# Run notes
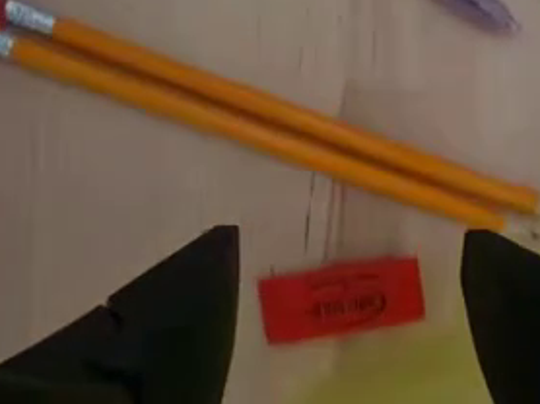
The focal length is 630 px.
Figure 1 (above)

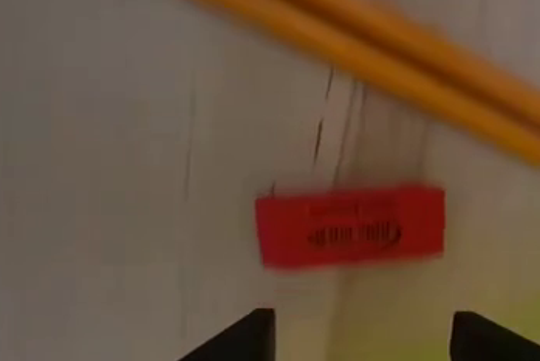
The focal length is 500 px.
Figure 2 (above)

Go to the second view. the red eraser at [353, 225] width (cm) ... 2
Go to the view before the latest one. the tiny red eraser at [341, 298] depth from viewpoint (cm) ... 20
